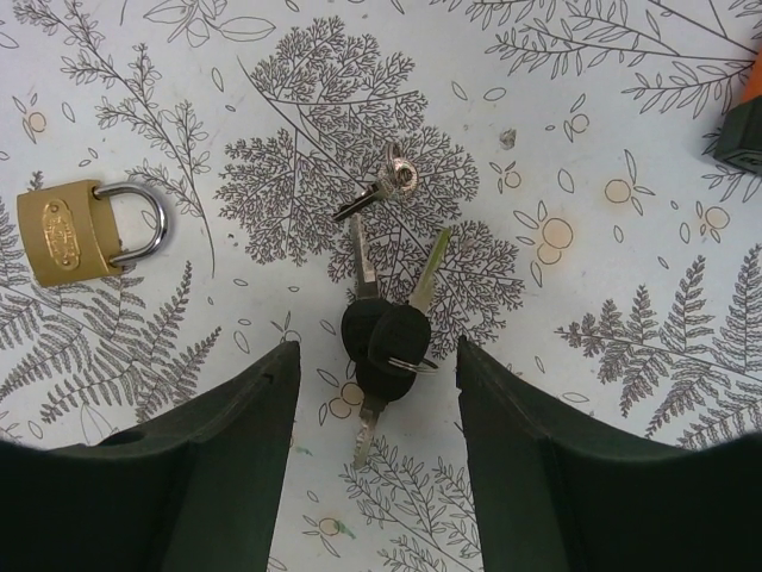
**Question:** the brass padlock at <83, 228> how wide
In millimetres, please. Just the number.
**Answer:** 36

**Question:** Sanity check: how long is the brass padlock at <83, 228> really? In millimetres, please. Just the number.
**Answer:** 56

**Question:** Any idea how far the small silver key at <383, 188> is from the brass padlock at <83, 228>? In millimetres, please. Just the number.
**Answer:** 113

